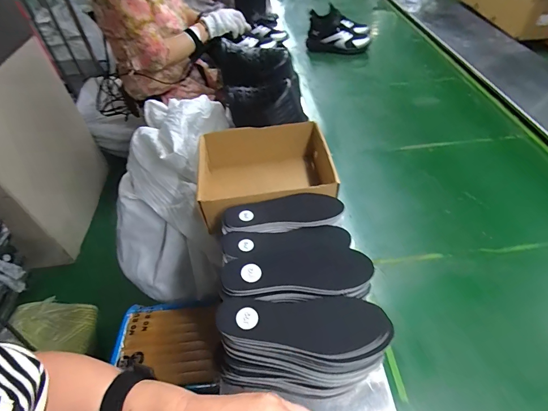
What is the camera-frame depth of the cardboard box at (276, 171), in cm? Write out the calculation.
Opposite edges: (196, 196), (331, 157)
True size across the line of sight ≈ 31.0 cm
Size in the image = √((331 − 196)² + (196 − 157)²) = 141 px
Focal length ≈ 330 px
Depth = focal length × true size / size in the image = 330 × 31.0 / 141 = 72.6 cm
